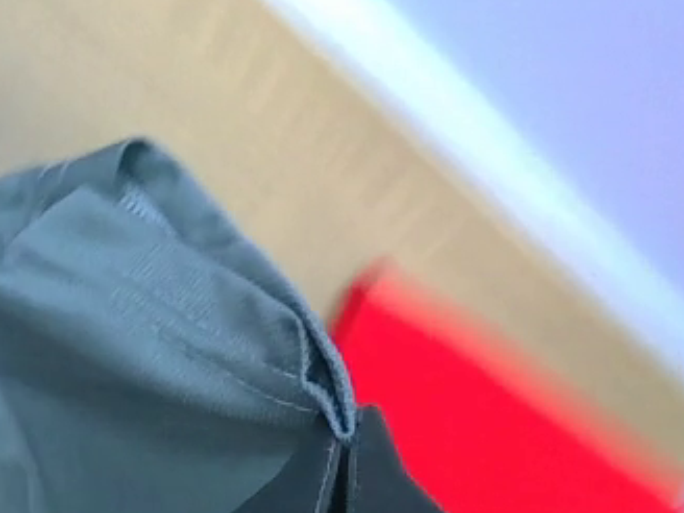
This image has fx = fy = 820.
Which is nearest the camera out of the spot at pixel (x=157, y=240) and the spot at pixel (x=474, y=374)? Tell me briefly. The spot at pixel (x=157, y=240), it seems.
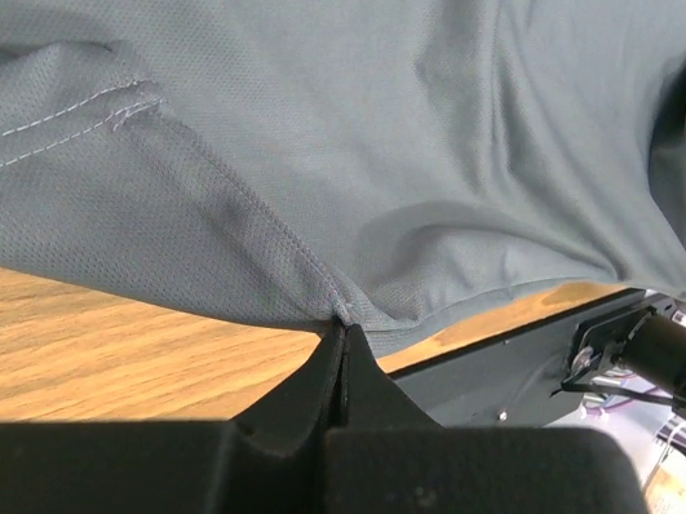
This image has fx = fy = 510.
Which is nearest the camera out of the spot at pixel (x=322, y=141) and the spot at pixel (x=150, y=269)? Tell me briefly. The spot at pixel (x=150, y=269), it seems.
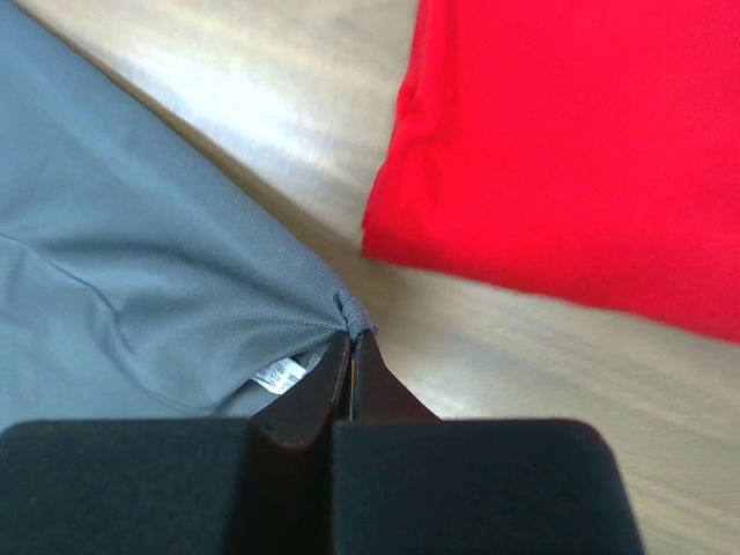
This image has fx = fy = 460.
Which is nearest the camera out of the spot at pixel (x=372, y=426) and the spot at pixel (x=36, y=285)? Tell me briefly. The spot at pixel (x=372, y=426), it seems.
